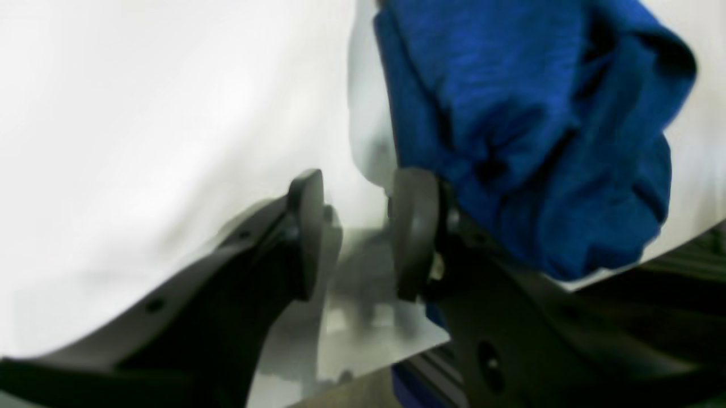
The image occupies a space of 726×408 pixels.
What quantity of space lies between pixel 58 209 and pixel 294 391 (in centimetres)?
12.9

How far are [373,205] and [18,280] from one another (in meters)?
0.146

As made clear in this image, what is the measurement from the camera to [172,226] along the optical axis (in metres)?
0.130

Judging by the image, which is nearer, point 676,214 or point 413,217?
point 413,217

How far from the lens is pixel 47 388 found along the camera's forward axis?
0.121 feet

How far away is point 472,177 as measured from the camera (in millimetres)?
147

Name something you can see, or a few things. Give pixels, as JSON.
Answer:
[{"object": "T-shirt", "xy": [527, 142]}]

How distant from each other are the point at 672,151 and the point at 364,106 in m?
0.300

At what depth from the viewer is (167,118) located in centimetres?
12.5

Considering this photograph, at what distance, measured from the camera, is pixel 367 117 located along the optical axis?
158mm

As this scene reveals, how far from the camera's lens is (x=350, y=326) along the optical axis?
0.166 meters

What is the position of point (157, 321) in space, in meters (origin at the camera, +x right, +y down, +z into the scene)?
(-0.038, 0.020, 0.054)

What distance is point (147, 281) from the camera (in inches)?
5.06

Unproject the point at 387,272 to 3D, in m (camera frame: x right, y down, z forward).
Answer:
(0.010, 0.036, 0.171)

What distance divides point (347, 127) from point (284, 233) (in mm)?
83

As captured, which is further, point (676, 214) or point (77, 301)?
point (676, 214)

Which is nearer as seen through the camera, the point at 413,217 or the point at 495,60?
the point at 413,217

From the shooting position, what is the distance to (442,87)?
0.127m
